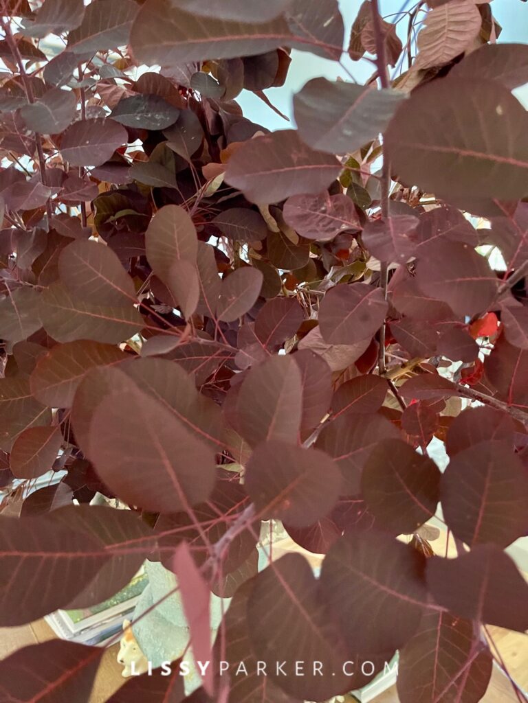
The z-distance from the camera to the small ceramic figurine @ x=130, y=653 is 1316 millimeters.
